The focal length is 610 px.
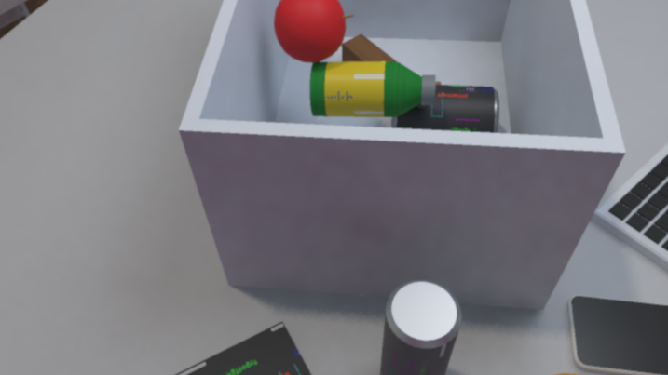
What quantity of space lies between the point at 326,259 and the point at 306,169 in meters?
0.123

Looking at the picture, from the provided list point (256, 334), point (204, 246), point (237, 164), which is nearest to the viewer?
point (237, 164)

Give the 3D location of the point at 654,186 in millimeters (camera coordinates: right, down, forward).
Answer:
(330, -1, 642)

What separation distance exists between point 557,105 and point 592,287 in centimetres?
18.5

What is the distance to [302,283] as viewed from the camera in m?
0.582

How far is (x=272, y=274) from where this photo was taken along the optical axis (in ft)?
1.882

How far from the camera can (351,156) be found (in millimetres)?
432

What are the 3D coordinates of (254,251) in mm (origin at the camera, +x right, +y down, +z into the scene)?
(-71, 58, 545)

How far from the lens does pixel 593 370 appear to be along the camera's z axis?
0.536 m

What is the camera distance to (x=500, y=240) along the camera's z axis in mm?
495

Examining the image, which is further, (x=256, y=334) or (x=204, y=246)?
(x=204, y=246)

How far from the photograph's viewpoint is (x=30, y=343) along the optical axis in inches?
22.24

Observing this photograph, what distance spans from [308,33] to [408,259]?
0.229 meters

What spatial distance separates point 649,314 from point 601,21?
1.454 feet

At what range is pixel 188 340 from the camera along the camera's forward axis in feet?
1.851

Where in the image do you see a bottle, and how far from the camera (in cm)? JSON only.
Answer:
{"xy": [367, 88], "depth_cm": 59.6}

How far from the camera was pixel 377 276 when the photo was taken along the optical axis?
21.99 inches

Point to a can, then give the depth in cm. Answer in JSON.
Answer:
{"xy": [417, 342], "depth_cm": 41.8}
